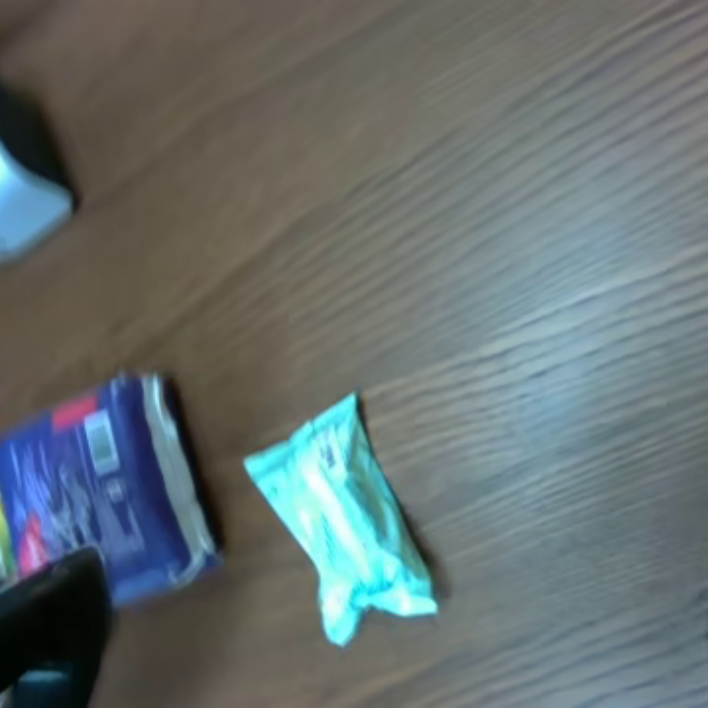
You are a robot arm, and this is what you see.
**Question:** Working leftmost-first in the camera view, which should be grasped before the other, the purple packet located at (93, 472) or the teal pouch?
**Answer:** the purple packet

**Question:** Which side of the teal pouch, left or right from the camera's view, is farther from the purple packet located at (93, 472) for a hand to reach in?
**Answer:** right

